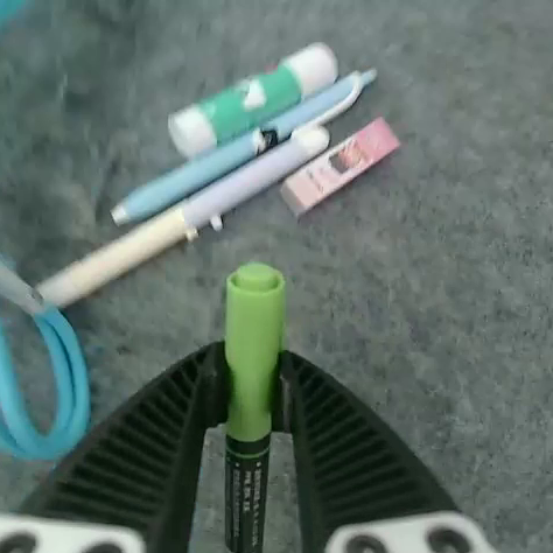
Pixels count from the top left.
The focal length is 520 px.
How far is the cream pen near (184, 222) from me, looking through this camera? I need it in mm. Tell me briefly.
The distance from the camera to the cream pen near (184, 222) is 217 mm.

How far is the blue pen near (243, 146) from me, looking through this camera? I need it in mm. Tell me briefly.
The distance from the camera to the blue pen near (243, 146) is 230 mm.

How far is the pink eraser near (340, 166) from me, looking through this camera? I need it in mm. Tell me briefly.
The distance from the camera to the pink eraser near (340, 166) is 235 mm.

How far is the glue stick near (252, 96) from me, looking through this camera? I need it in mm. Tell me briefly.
The distance from the camera to the glue stick near (252, 96) is 229 mm.

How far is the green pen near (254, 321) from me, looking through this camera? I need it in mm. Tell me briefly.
The distance from the camera to the green pen near (254, 321) is 123 mm.

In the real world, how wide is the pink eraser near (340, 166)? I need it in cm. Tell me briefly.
The pink eraser near (340, 166) is roughly 1.7 cm across.

